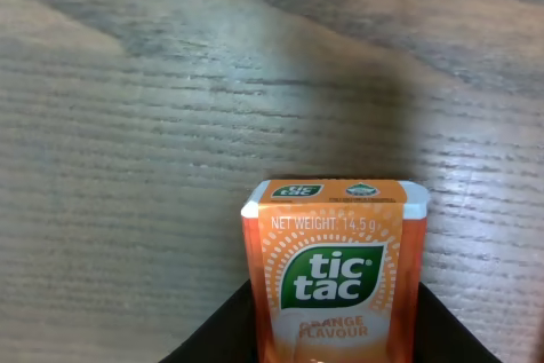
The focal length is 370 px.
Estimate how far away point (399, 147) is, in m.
0.089
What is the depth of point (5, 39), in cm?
7.9
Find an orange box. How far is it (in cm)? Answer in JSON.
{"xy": [334, 230], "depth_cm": 7.6}
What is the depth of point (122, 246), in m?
0.092
